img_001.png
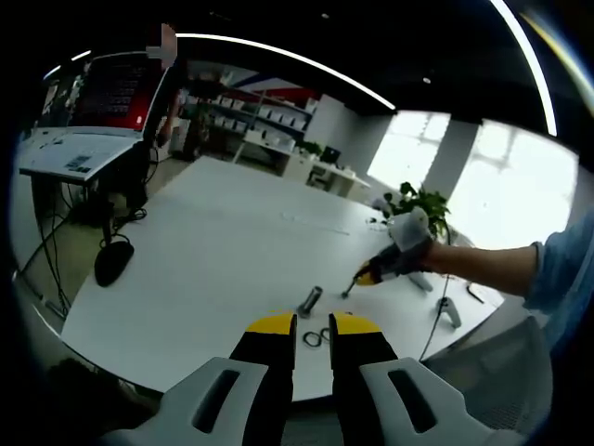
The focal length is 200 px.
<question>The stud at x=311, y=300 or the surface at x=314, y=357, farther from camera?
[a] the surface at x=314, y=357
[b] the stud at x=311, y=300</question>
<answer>[b]</answer>
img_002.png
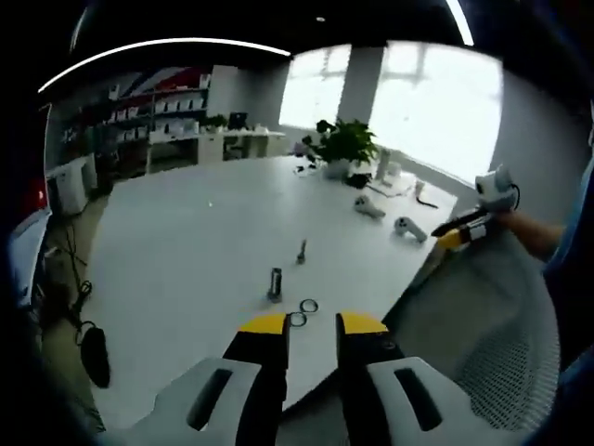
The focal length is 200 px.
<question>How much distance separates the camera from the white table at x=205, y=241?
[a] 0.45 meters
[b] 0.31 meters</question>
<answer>[a]</answer>
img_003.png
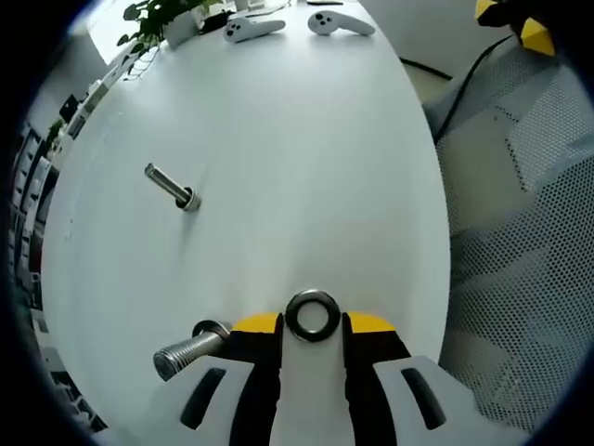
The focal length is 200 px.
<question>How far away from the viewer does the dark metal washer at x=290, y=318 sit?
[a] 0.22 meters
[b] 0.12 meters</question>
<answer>[b]</answer>
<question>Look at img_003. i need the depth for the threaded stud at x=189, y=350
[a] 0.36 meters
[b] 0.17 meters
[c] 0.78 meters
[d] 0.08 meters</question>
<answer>[d]</answer>
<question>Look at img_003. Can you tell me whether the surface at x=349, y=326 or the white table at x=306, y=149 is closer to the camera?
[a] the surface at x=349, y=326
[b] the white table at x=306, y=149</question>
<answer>[a]</answer>
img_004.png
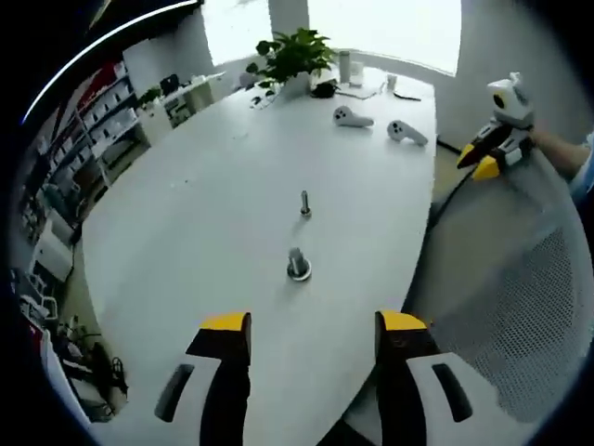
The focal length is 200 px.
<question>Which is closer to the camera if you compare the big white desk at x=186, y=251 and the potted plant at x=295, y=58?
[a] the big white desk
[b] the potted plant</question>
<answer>[a]</answer>
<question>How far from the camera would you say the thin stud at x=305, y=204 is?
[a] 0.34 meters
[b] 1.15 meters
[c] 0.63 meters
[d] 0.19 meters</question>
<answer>[a]</answer>
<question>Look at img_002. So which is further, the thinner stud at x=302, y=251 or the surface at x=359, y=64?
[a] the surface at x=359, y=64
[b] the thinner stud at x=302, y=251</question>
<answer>[a]</answer>
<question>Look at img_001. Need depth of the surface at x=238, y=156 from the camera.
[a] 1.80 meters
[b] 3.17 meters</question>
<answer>[b]</answer>
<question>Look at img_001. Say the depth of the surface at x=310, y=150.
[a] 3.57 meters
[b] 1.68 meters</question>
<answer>[a]</answer>
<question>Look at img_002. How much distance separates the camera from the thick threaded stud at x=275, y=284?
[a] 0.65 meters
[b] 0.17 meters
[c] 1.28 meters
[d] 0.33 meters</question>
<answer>[d]</answer>
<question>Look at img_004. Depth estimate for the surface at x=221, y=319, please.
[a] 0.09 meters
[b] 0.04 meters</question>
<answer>[a]</answer>
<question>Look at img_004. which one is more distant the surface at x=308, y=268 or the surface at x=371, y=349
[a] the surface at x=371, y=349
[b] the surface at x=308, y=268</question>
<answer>[b]</answer>
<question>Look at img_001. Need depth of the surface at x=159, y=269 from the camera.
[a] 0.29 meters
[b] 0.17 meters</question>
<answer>[a]</answer>
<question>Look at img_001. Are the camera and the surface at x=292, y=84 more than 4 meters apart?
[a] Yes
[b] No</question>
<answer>[a]</answer>
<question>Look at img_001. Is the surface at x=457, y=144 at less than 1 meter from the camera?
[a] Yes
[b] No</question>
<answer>[b]</answer>
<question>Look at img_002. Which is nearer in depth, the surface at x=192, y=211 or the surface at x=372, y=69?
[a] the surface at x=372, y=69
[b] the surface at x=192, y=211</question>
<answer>[b]</answer>
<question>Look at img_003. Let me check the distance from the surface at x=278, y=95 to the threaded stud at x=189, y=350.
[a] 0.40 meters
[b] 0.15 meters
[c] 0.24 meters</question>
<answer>[c]</answer>
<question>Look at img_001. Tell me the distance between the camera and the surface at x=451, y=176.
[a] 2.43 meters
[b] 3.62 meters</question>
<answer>[a]</answer>
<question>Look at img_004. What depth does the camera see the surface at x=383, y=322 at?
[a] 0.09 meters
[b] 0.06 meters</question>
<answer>[a]</answer>
